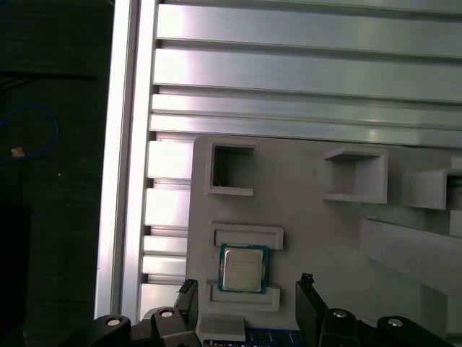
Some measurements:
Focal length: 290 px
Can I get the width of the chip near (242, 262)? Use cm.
3.6 cm

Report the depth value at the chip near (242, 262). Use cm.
21.9 cm

